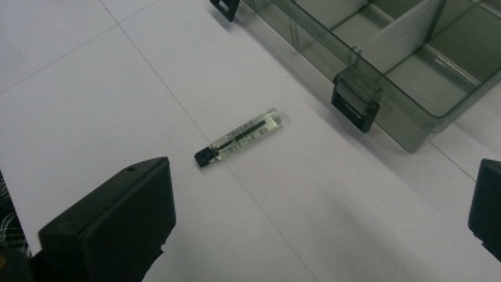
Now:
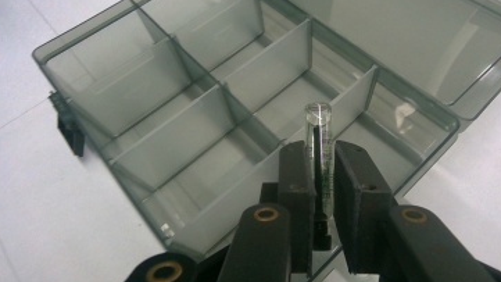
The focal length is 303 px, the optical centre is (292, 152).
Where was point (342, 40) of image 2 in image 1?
out of view
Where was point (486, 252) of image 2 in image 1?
out of view
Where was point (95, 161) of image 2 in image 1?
[237, 29]
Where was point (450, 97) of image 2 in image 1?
out of view
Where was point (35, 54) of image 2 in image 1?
out of view
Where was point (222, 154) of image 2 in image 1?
[356, 25]
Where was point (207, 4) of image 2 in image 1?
out of view
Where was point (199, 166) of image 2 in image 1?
[336, 33]
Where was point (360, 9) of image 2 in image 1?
out of view
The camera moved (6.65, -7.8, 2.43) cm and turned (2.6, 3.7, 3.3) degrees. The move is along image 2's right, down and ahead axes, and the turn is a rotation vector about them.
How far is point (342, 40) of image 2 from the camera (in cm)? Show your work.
Same point in image 1: out of view, so can't triangulate
Depth: about 16.0 cm
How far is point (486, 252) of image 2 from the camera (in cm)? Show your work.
Same point in image 1: out of view, so can't triangulate
Depth: about 15.0 cm
